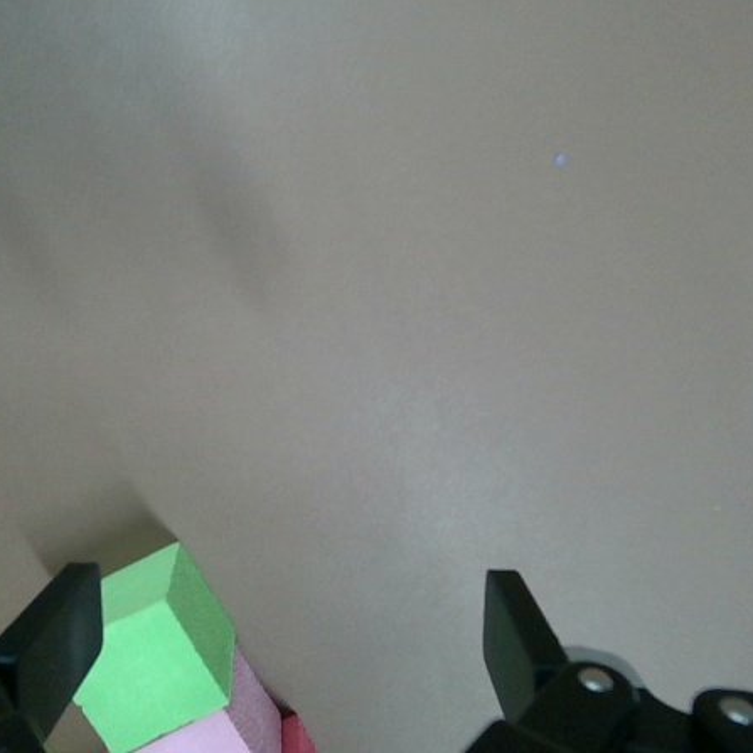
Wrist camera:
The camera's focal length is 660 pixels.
How deep is the pink block @ x=246, y=726 relative to the fingertips, in the gripper's pointing direction? Round it. -> about 14 centimeters
My fingers vs the pink block @ x=246, y=726: how far apart, left to right? Round it. -> left 3 centimeters
Compute the x-y correction (tool frame, no approach) needed to point the gripper at the green block @ x=159, y=676. Round it. -> left 7 centimeters and down 9 centimeters
how far is the green block @ x=159, y=676 in front of gripper along the direction its pointing
Round it. -> about 11 centimeters
As viewed from the wrist camera, by how much is the pink block @ x=246, y=726 above or below the gripper's line? Round it. -> down 13 centimeters
